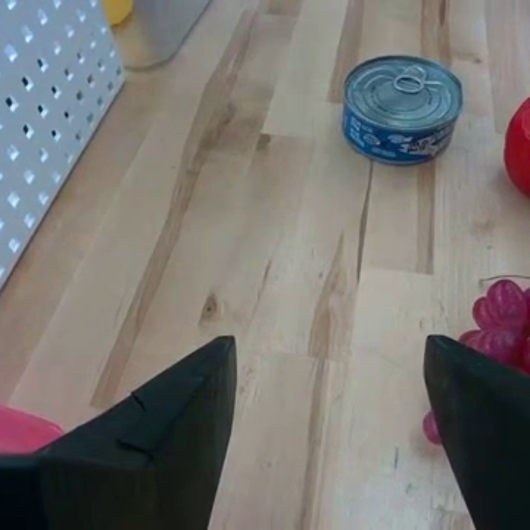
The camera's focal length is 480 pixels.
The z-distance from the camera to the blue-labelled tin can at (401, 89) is 13 inches.
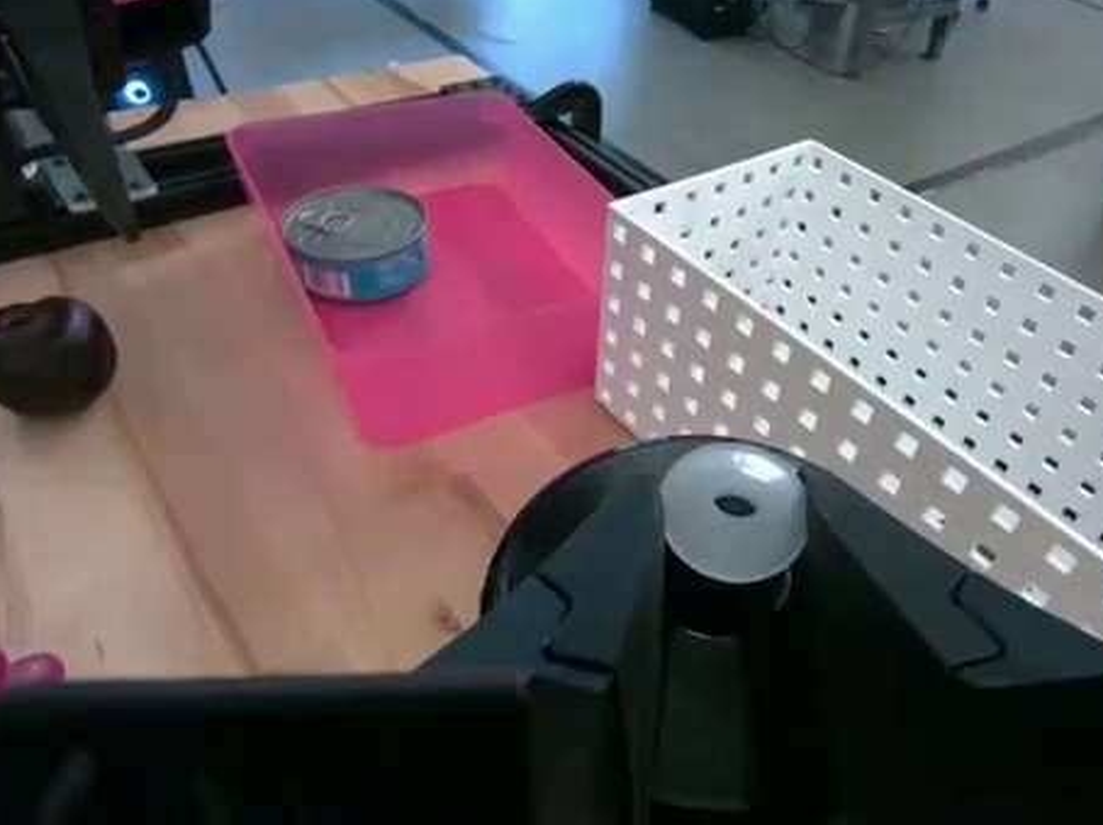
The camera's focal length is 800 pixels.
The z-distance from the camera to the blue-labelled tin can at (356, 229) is 19 inches.
